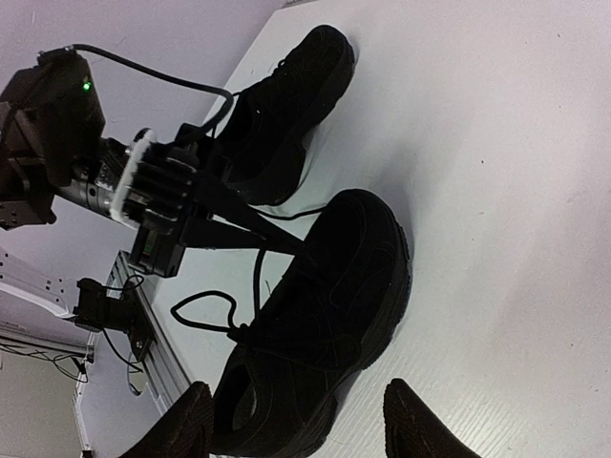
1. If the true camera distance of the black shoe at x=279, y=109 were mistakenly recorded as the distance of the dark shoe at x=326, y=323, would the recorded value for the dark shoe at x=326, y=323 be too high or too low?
Too high.
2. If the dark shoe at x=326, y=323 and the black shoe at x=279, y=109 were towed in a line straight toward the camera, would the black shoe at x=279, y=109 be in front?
No.
